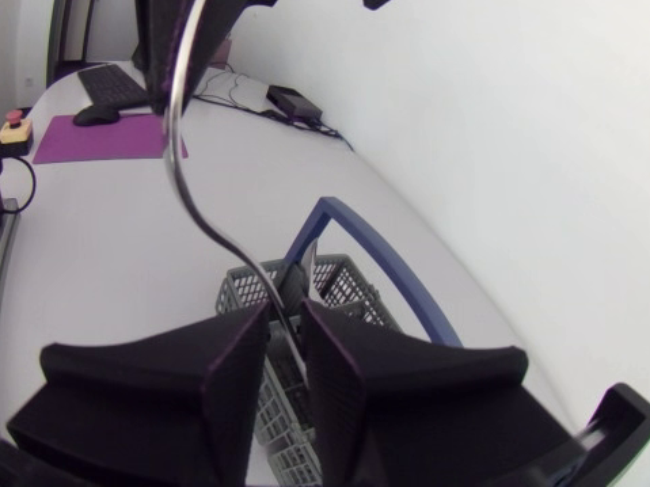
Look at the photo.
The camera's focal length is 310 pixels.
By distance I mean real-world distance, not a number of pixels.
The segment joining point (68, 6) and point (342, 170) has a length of 4.336 m.
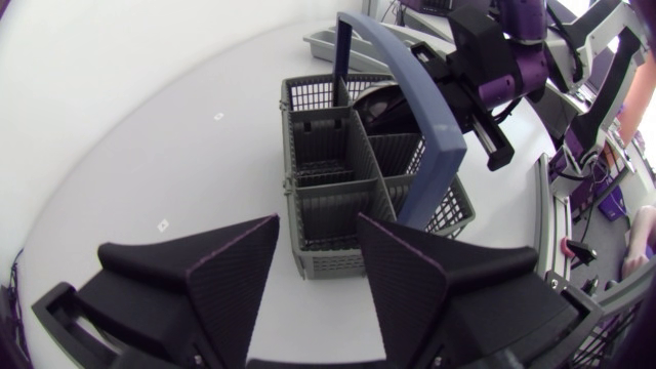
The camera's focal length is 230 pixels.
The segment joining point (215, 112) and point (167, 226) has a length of 0.247 m.
